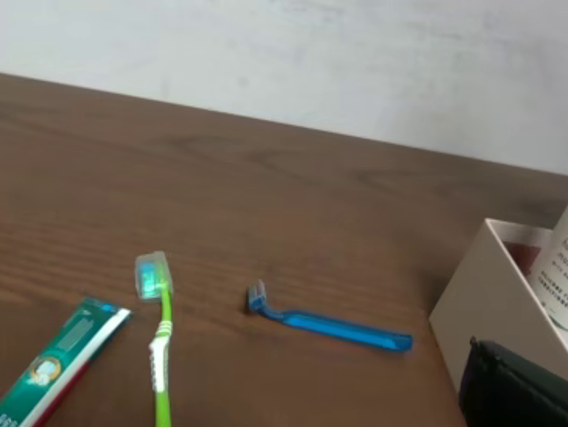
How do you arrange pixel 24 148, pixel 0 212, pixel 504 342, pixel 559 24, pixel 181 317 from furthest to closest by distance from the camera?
1. pixel 559 24
2. pixel 24 148
3. pixel 0 212
4. pixel 181 317
5. pixel 504 342

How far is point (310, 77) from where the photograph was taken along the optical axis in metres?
0.591

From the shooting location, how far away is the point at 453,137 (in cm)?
65.4

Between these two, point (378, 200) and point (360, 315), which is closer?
point (360, 315)

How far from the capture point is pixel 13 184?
38.8 cm

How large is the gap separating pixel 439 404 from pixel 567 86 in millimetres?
461

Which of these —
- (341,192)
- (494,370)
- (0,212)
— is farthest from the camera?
(341,192)

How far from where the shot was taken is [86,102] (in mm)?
543

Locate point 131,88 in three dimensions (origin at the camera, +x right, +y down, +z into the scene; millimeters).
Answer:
(-182, -150, 580)

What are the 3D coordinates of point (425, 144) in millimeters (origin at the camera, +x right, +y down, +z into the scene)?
(172, -87, 655)

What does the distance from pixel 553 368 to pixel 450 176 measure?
375mm

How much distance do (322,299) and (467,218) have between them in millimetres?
228

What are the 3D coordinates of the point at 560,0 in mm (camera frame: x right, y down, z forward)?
(291, -226, 569)

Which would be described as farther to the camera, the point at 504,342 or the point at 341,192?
the point at 341,192

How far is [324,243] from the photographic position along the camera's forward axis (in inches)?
17.06

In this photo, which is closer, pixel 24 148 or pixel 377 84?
pixel 24 148

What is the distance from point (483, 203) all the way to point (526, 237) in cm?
23.6

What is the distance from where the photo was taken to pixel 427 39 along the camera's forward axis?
0.579 metres

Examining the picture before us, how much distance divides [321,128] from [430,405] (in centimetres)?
38.1

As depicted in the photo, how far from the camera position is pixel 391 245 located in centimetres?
45.8

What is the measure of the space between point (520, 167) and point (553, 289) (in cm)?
44.7

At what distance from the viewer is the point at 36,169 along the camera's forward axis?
0.415 metres

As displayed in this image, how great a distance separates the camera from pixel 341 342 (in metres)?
0.346
